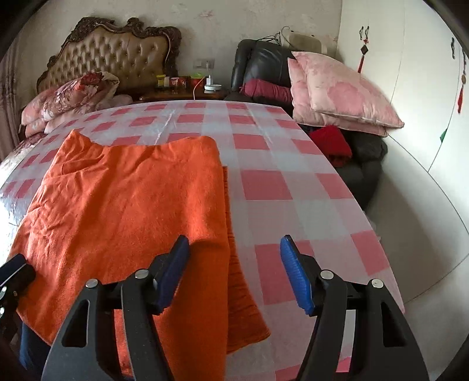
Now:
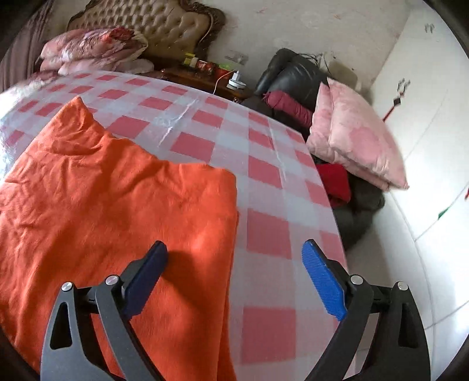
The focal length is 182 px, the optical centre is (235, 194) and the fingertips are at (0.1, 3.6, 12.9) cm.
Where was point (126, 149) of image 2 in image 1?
[124, 148]
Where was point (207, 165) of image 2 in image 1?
[190, 137]
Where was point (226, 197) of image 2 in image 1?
[209, 153]
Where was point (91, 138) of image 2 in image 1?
[93, 153]
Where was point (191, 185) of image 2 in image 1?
[180, 152]
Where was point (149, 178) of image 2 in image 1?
[147, 159]
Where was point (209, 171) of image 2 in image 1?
[192, 140]
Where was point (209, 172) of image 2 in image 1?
[193, 141]
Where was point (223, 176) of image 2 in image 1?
[204, 140]
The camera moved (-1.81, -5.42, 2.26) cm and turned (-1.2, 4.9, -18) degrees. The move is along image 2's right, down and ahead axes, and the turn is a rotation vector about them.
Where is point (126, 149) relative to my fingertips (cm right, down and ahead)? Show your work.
In image 1: (124, 148)
Lens distortion: too large to triangulate
Depth ≈ 14.9 cm
Right of the camera ≈ -10.6 cm
Down from the camera ≈ -4.4 cm
From the fingertips = (right, down, depth) - fingertips = (-10.6, -4.4, 14.9) - (0.1, 3.6, 12.9) = (-10.7, -8.0, 2.0) cm
Between the fingers? no
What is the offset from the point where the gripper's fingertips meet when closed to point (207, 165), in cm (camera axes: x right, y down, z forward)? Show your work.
In image 1: (190, 137)
Lens distortion: too large to triangulate
Depth ≈ 15.5 cm
Right of the camera = (x - centre x) × depth / focal length = (207 - 235) × 15.5 / 182 = -2.4 cm
Down from the camera = (y - centre y) × depth / focal length = (165 - 194) × 15.5 / 182 = -2.5 cm
From the fingertips = (right, down, depth) - fingertips = (-2.4, -2.5, 15.5) - (0.1, 3.6, 12.9) = (-2.5, -6.1, 2.6) cm
Between the fingers? no
